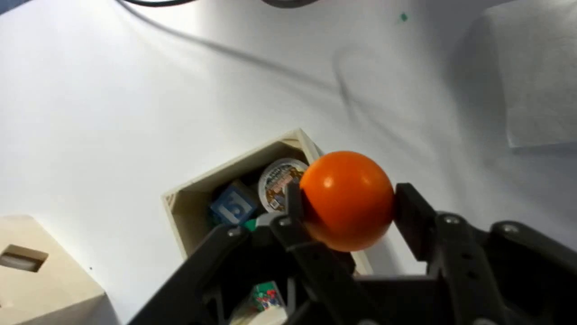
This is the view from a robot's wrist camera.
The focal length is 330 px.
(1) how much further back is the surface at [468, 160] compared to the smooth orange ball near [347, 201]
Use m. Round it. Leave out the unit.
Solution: 0.13
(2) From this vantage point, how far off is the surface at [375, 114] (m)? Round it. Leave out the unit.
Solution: 0.30
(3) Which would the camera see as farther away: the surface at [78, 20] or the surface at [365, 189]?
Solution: surface at [78, 20]
